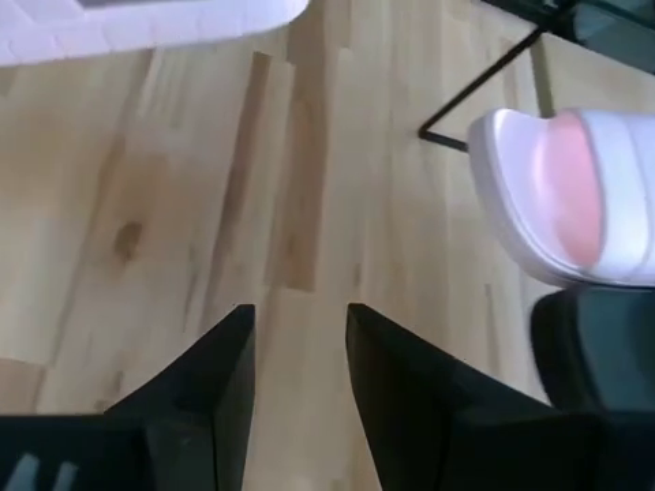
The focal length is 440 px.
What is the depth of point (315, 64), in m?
0.456
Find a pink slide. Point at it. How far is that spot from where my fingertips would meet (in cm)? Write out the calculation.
Where the fingertips would meet: pixel (309, 322), depth ≈ 10.9 cm
Pink slide: pixel (581, 172), depth ≈ 22.8 cm
Forward = object depth - fingertip depth = 22.8 - 10.9 = 11.9 cm
Right of the fingertips ≈ 15.3 cm
Down from the fingertips ≈ -5.7 cm
Total distance = sqrt(forward^2 + right^2 + down^2) = sqrt(11.9^2 + 15.3^2 + (-5.7)^2) = 20.2 cm
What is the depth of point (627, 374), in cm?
20.5
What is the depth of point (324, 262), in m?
0.382
